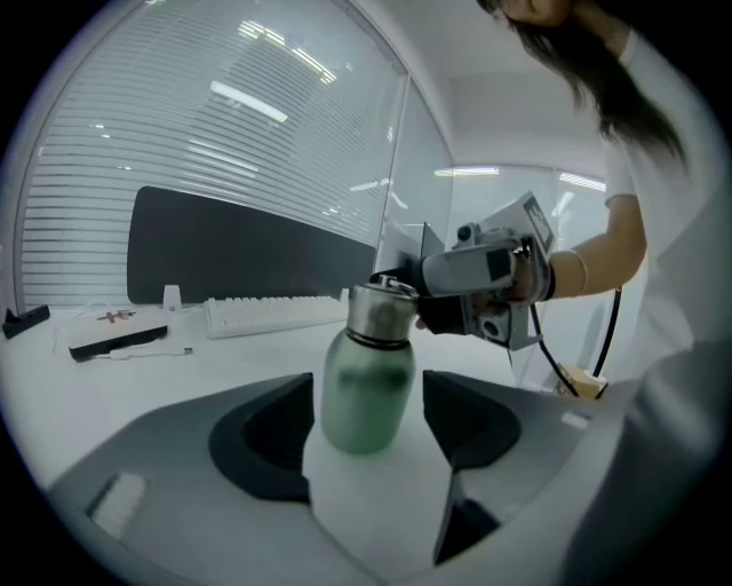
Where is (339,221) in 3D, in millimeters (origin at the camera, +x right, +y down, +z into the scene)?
(-112, -260, 624)

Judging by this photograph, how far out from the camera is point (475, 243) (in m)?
0.164

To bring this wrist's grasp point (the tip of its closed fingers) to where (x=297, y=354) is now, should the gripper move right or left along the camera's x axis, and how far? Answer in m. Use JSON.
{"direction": "left", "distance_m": 0.120}

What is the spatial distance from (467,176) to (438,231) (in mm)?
934

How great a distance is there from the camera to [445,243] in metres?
1.871

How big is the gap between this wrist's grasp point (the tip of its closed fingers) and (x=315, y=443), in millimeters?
97

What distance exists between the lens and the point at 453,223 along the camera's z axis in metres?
1.819

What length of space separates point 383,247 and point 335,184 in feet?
1.347

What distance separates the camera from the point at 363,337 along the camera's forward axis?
114 mm

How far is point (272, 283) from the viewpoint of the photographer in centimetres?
43.7

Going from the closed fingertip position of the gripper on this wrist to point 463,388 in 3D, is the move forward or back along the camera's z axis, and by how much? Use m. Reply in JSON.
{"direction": "back", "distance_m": 0.049}

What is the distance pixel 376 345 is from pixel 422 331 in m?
0.417

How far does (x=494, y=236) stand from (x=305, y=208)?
20.79 inches

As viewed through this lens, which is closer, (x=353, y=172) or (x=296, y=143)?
(x=296, y=143)

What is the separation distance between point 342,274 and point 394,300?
0.568m

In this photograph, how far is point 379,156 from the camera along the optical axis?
28.10 inches

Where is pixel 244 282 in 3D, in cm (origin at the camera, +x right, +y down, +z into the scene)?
(-31.0, -1.9, 37.5)

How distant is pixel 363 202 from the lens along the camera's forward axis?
2.309ft

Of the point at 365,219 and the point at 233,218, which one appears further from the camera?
the point at 365,219

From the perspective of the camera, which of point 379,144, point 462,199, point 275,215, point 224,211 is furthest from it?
point 462,199

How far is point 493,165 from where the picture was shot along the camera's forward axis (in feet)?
4.871

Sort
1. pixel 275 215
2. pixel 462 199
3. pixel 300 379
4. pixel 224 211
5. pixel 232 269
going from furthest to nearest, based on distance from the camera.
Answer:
pixel 462 199 → pixel 275 215 → pixel 232 269 → pixel 224 211 → pixel 300 379

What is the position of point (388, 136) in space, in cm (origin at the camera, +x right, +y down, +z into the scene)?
(10.5, -81.4, 73.3)

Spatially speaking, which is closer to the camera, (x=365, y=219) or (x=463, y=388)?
(x=463, y=388)

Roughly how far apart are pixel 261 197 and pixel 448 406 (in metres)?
0.548

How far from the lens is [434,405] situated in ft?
0.242

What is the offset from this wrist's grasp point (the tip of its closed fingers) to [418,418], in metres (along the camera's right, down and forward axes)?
(0.047, 0.089, 0.051)
